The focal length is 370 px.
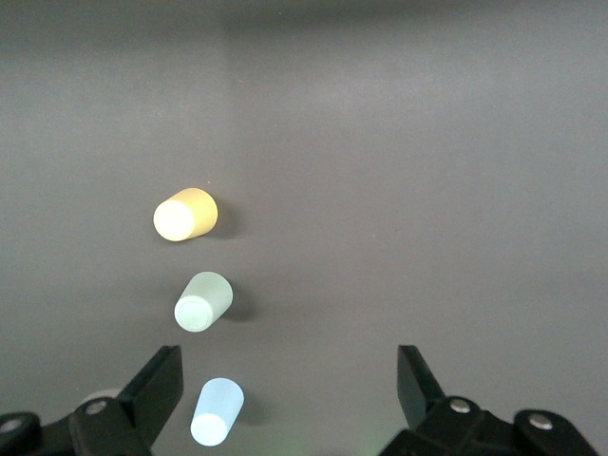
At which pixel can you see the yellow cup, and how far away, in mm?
[184,217], 494 mm

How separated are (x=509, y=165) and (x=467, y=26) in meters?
0.212

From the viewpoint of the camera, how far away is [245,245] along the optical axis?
58.8cm

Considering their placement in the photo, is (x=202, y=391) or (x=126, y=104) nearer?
(x=126, y=104)

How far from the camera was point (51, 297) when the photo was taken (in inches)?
24.04

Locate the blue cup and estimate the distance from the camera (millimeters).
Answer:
(218, 411), 566 millimeters

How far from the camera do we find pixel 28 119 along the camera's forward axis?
21.81 inches

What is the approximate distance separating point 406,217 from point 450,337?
0.729 feet

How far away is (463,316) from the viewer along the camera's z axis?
0.606 m

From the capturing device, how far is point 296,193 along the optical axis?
1.869ft

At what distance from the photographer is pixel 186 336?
2.038 feet

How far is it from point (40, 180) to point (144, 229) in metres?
0.178

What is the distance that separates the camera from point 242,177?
22.29 inches

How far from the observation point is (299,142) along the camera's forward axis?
0.554m

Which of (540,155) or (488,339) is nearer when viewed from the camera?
(540,155)

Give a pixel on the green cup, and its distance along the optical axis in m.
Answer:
(202, 302), 0.514 m

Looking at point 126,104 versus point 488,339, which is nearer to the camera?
point 126,104

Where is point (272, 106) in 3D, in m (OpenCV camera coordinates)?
(-0.051, -0.182, 0.545)

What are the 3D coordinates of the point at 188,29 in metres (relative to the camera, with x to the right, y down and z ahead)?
(-0.170, -0.287, 0.525)

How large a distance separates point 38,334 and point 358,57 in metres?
0.692
